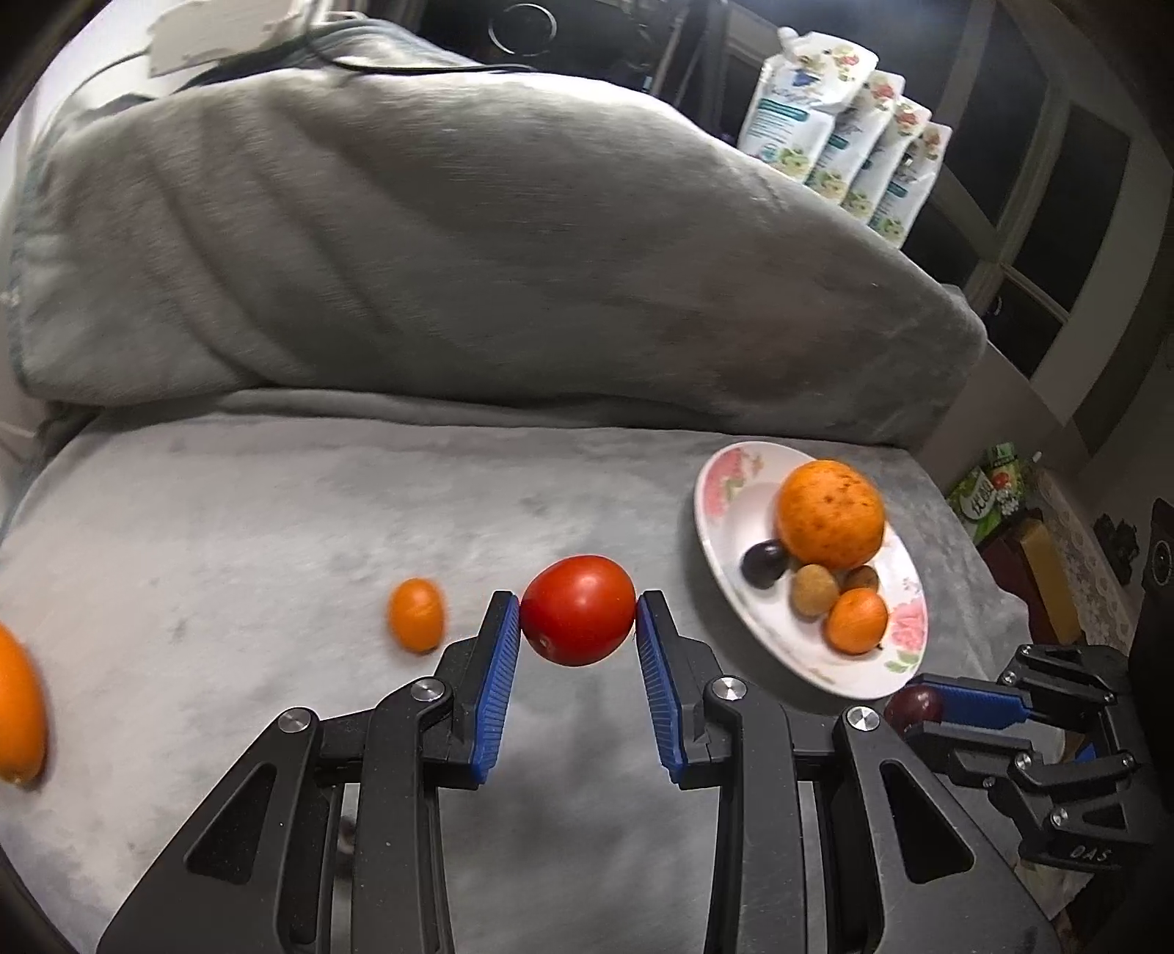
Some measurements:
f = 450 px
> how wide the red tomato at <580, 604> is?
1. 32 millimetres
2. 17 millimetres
1
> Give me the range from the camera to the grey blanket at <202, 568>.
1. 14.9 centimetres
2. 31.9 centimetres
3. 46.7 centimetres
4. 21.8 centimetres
1
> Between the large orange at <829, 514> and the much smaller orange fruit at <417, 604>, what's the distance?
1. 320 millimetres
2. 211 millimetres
2
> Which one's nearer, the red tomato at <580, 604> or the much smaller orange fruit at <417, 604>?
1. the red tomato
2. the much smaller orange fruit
1
